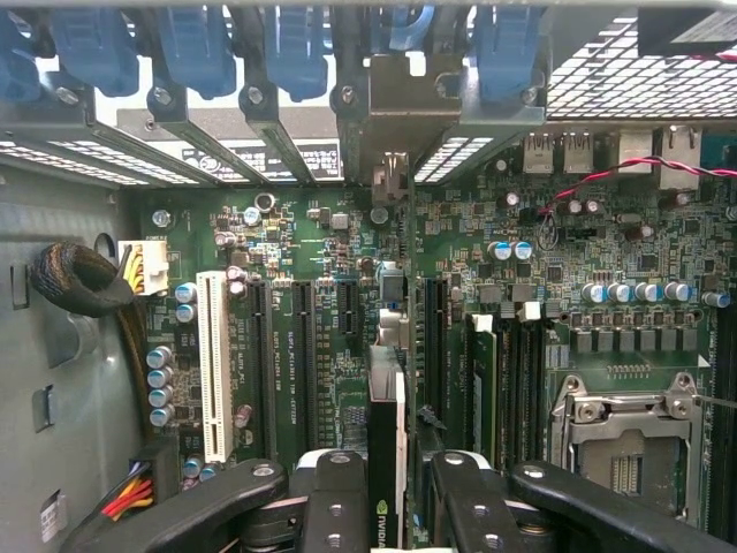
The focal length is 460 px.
> How far do you reckon the gpu at pixel (x=385, y=403) is from the CPU socket at pixel (x=621, y=444)?
15.4 centimetres.
> In this picture, how far from the camera is the CPU socket at pixel (x=621, y=444)?
22.0 centimetres.
> please estimate depth for the gpu at pixel (x=385, y=403)
13.4 centimetres.
> Which is nearer to us in this shot, the spot at (x=109, y=82) or the spot at (x=637, y=263)?
The spot at (x=109, y=82).
> Compare the depth of the green motherboard at pixel (x=645, y=229) and the spot at (x=85, y=161); which is closer to the camera?
The spot at (x=85, y=161).
> How much distance lies between the spot at (x=85, y=161) and the green motherboard at pixel (x=645, y=229), point to point?
22.3 centimetres.
> What's the as-the-crow-flies distance from the spot at (x=637, y=263) to the spot at (x=449, y=138)?
14.9 centimetres.
